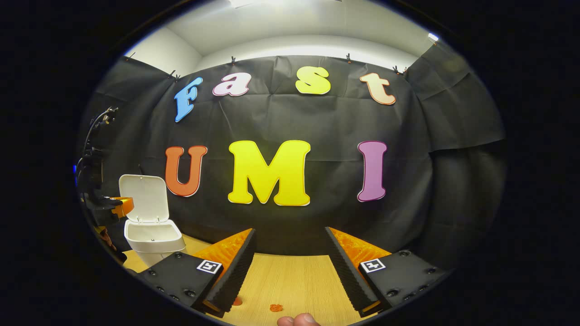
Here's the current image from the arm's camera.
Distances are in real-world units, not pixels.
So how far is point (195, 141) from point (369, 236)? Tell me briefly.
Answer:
Straight-line distance, point (195, 141) to point (369, 236): 103.3 centimeters.
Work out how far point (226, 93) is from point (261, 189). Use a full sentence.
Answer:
In the real scene, point (226, 93) and point (261, 189) are separated by 62.0 centimeters, point to point.
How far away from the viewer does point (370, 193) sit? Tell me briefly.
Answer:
The z-distance from the camera to point (370, 193) is 56.1 centimeters.
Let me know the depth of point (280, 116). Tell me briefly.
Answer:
The camera is separated from point (280, 116) by 63.7 centimeters.
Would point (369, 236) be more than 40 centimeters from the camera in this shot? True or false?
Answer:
true
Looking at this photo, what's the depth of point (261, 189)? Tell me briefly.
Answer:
In camera coordinates, point (261, 189) has a depth of 58.5 centimeters.
